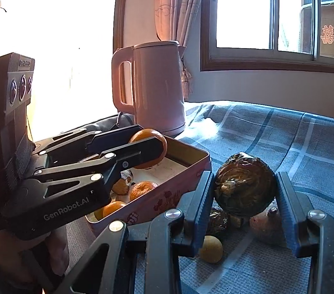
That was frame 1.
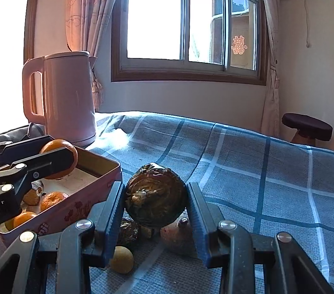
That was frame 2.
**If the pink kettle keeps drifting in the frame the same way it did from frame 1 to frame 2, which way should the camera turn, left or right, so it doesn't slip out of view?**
left

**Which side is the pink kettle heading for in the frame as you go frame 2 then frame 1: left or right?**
right

